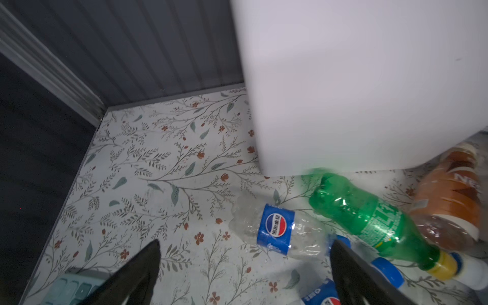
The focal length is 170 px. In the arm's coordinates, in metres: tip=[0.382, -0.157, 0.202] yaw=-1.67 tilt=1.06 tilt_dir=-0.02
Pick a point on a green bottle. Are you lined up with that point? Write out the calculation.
Green bottle: at (370, 219)
Spot straight below the gripper: (260, 265)
Offset right in the picture ≈ 0.139 m
Offset up in the picture ≈ 0.042 m
Picture right, in the arm's axes = (cos(yaw), sin(yaw)) = (cos(-1.67), sin(-1.67)) = (-0.099, -0.995)
Picture up, in the arm's axes = (-sin(yaw), cos(yaw)) = (0.995, -0.099)
Move = offset right × picture right + offset up × picture up = 0.139 × (-0.099, -0.995) + 0.042 × (0.995, -0.099) = (0.028, -0.142) m
New position = tip + move = (0.382, -0.157) + (0.028, -0.142) = (0.410, -0.299) m
Length of the move = √(0.028² + (-0.142)²) = 0.145 m
Lined up (within 0.02 m)? 0.145 ≥ 0.02, so no
